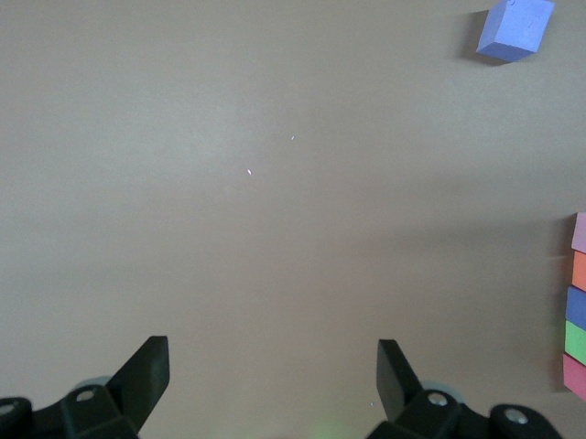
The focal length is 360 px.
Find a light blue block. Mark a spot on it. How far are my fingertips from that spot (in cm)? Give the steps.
Where the fingertips would meet: pixel (273, 357), depth ≈ 16.4 cm
Light blue block: pixel (515, 23), depth ≈ 46.6 cm
Ahead = object depth − fingertip depth = 46.6 − 16.4 = 30.2 cm
Right of the fingertips ≈ 30.2 cm
Down from the fingertips ≈ -32.8 cm
Straight-line distance = √(ahead² + right² + down²) = √(30.2² + 30.2² + (-32.8)²) = 53.9 cm
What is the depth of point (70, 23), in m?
0.551
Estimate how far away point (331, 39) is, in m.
0.537
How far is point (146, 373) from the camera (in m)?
0.129
